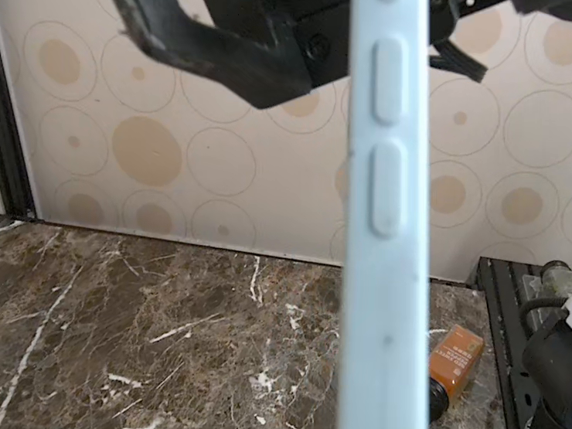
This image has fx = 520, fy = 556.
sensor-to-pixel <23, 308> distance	67.6 cm
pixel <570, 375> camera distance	40.3 cm
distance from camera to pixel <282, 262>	74.4 cm
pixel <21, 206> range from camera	88.6 cm
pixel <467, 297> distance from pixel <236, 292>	31.1 cm
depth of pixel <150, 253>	76.4 cm
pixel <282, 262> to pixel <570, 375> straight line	42.0 cm
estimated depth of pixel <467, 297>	68.9 cm
